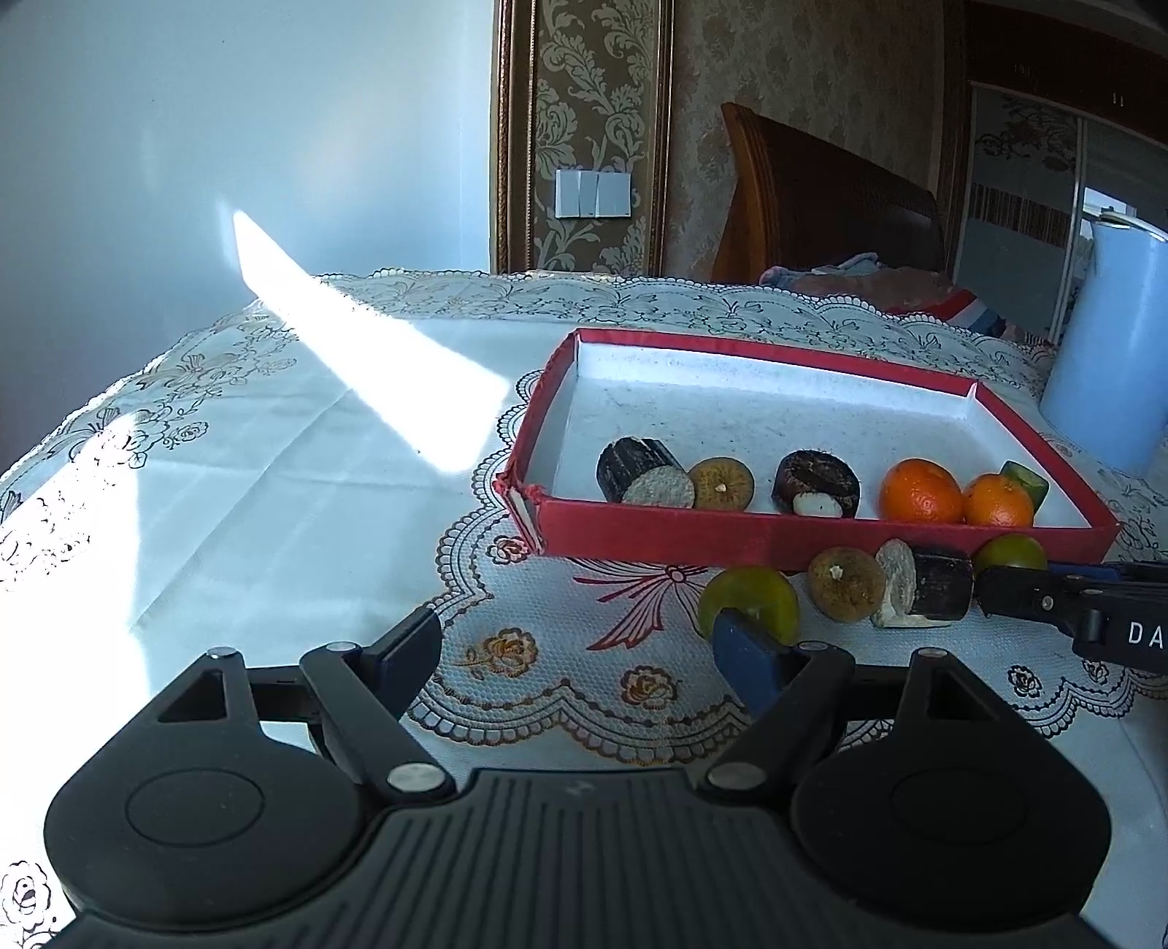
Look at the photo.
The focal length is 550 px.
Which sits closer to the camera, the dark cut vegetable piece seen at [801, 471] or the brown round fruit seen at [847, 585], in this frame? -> The brown round fruit
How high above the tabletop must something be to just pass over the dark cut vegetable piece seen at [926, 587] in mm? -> 31 millimetres
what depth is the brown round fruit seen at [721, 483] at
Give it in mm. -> 218 millimetres
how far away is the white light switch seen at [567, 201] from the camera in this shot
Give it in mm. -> 861 millimetres
